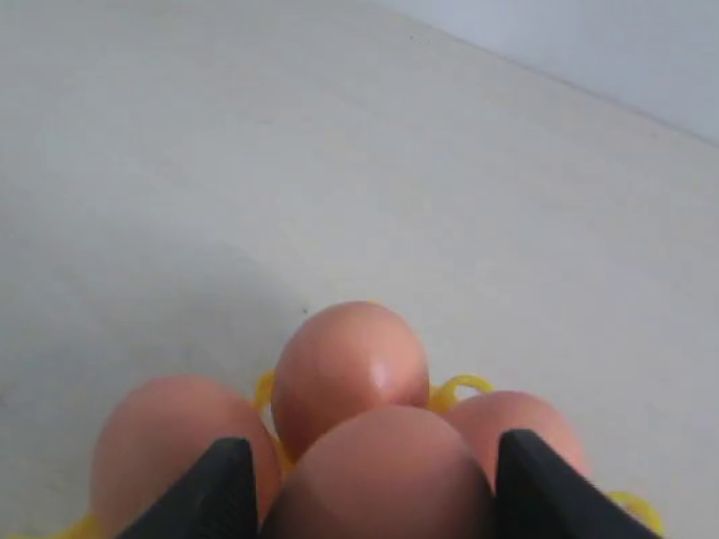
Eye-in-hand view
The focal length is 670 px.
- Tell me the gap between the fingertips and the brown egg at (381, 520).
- About 20mm.
